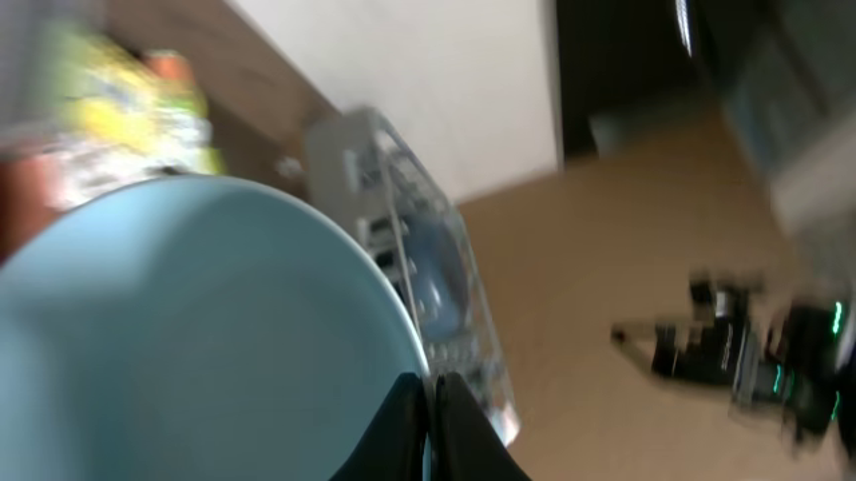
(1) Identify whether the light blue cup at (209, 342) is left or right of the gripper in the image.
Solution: left
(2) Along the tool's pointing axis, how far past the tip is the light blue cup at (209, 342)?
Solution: ~3.3cm
